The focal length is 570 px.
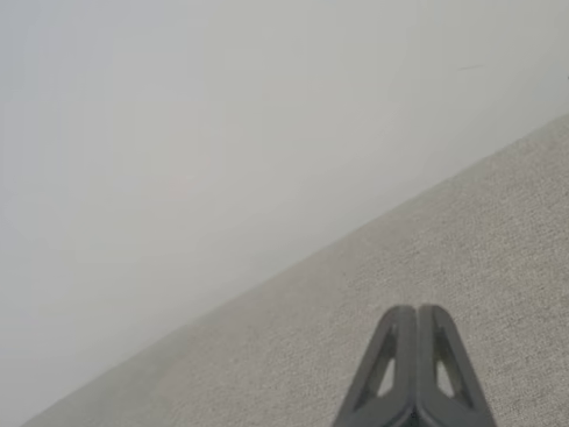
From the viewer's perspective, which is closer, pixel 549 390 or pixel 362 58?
pixel 549 390

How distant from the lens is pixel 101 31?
59.4 centimetres

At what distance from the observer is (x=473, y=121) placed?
57.9 cm

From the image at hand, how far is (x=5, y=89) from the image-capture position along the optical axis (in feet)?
2.082

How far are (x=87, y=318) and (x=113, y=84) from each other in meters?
0.284

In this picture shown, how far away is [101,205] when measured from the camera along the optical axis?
26.81 inches

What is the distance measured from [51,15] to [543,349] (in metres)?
0.545

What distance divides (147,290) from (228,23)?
32.6cm

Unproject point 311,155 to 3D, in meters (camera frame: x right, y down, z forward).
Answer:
(0.029, -0.061, 0.626)

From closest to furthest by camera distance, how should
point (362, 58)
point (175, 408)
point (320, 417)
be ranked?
point (320, 417), point (175, 408), point (362, 58)

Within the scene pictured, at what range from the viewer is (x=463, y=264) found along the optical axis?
0.310 meters

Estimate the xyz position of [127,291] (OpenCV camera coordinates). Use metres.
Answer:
(-0.178, 0.092, 0.722)

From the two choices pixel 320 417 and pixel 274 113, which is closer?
pixel 320 417

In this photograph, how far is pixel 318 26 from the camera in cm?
56.0

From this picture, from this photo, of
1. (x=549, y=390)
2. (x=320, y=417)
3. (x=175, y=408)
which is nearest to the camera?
(x=549, y=390)

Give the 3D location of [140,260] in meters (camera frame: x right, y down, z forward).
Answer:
(-0.161, 0.055, 0.708)

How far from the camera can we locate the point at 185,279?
2.334 ft

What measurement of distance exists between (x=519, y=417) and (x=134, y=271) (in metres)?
0.564

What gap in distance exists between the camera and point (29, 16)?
0.597 meters

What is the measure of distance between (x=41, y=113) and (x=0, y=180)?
94 millimetres

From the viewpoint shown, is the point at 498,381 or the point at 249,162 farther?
the point at 249,162

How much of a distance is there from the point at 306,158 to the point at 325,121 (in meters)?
0.047

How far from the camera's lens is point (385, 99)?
0.583 m
